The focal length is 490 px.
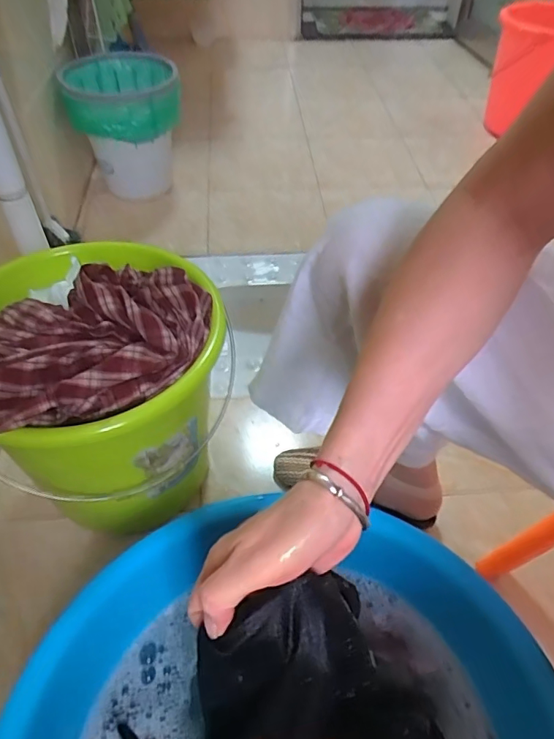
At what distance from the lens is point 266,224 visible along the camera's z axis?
126.6 centimetres

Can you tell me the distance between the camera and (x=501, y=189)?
0.290 metres

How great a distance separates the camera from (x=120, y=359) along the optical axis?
18.59 inches

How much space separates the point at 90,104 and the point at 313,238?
0.592 meters

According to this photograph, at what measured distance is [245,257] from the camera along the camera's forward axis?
1.124m

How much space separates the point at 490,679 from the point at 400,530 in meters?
0.155

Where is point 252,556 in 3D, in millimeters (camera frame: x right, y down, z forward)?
(-13, 102, 269)

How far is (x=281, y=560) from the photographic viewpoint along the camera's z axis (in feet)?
0.878

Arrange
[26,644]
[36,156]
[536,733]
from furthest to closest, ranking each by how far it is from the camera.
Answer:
[36,156]
[26,644]
[536,733]

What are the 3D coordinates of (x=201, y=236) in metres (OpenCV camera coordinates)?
(-0.189, -0.332, 1.230)

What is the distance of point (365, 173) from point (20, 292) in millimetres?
1044

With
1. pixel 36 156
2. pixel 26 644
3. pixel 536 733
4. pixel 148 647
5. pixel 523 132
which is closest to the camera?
pixel 523 132

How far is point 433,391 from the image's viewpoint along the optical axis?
31.6 centimetres

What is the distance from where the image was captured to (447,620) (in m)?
0.511

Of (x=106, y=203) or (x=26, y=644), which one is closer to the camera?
(x=26, y=644)

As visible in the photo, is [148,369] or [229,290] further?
[229,290]

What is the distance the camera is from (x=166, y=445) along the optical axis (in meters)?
0.564

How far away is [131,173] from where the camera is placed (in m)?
1.185

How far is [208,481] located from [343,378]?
32.3cm

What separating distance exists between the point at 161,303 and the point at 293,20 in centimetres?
209.8

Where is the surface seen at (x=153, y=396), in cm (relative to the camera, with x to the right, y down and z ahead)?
(-12.4, 2.7, 49.4)

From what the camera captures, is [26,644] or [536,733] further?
[26,644]

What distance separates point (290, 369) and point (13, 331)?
0.283 meters
